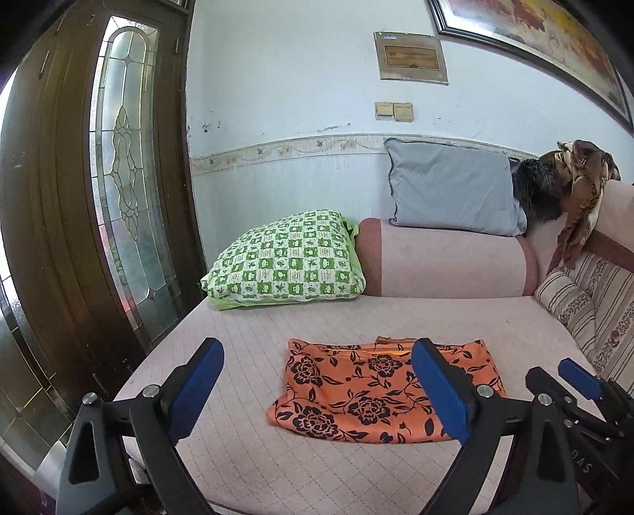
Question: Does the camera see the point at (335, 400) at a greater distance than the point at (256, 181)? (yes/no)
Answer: No.

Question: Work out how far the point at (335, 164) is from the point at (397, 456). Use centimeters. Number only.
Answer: 105.4

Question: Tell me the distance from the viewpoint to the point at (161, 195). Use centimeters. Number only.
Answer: 91.7

